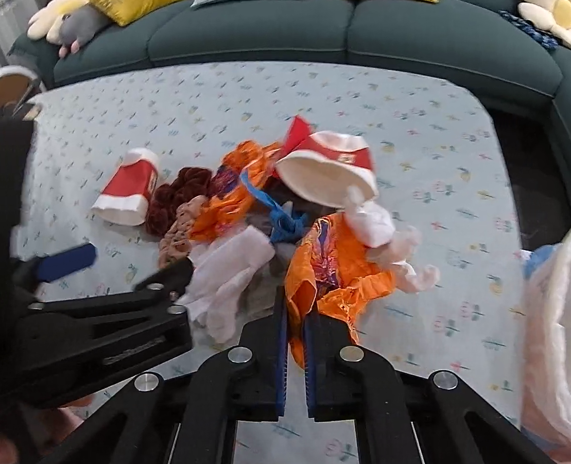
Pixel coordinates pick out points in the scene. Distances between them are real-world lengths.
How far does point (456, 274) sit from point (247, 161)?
22.0cm

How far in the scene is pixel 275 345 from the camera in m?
0.09

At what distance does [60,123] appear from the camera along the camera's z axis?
488 millimetres

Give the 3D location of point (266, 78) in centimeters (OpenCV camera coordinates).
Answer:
(-3.2, -24.7, 44.2)

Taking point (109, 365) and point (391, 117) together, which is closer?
point (109, 365)

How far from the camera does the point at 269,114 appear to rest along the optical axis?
38.8 cm

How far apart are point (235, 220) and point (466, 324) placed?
21.8 cm

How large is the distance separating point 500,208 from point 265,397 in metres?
0.32

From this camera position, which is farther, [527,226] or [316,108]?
[527,226]

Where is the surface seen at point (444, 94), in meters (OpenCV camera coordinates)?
(0.244, -0.211, 0.382)

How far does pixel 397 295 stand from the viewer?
9.55 inches

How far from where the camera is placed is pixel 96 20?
2.897ft

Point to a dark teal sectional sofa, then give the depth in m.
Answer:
(295, 26), 0.726 m

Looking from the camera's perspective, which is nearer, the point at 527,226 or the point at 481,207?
the point at 481,207

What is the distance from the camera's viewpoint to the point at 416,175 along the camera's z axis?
0.30 meters

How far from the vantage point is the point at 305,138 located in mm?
306

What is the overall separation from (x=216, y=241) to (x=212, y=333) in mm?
73

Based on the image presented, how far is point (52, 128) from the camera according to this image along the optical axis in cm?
48.7

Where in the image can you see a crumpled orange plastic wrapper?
[323,269]
